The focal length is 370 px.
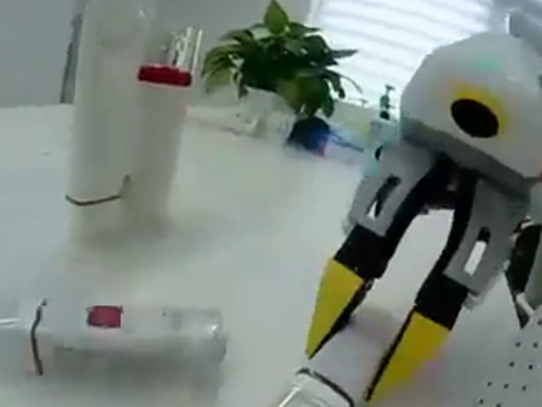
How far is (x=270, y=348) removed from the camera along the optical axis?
191 mm

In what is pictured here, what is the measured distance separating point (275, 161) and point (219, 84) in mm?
513

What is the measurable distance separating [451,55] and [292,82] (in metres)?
0.75

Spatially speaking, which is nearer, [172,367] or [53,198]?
[172,367]

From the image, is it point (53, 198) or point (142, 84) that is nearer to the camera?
point (142, 84)

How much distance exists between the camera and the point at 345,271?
0.581 feet

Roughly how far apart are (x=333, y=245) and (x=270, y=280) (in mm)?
114

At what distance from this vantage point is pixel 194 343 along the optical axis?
0.14 metres

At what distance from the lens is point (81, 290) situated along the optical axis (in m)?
0.20

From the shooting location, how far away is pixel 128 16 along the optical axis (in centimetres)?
21.1

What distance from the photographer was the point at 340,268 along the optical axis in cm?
17.9

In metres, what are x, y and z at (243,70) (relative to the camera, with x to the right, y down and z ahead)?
(-0.070, -0.361, 0.952)

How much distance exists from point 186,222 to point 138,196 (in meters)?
0.06

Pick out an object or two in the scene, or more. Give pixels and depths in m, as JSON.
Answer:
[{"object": "potted plant", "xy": [282, 67], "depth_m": 0.890}, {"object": "red label", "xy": [105, 318], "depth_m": 0.137}]

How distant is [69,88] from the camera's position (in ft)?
9.86

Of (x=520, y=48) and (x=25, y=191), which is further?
(x=25, y=191)

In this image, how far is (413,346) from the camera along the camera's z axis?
0.503 ft

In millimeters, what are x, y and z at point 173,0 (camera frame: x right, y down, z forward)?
(-749, -1677, 2606)
